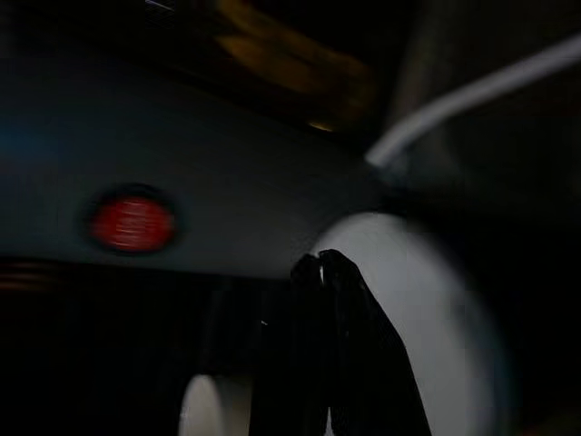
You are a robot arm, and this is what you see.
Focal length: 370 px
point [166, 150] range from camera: 7.9 inches.
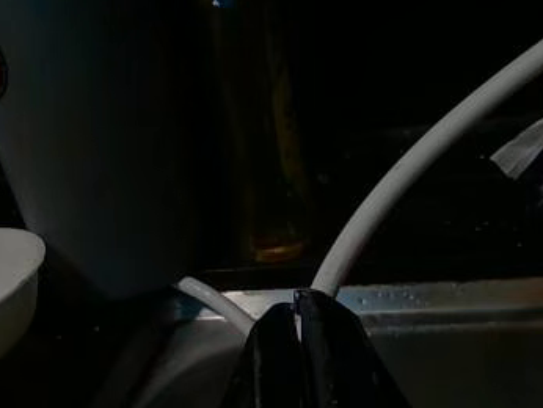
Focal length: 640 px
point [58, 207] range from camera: 15.0 inches.
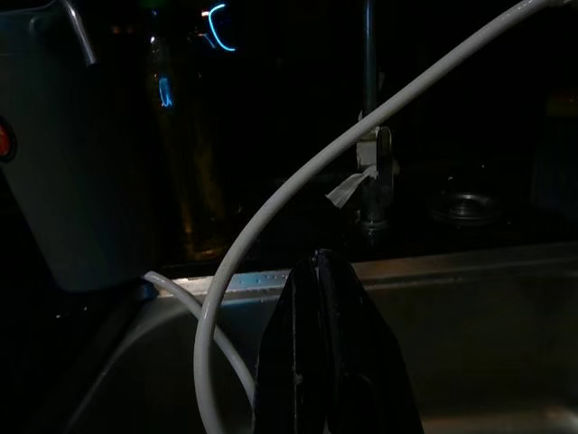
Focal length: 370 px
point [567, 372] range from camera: 15.1 inches.
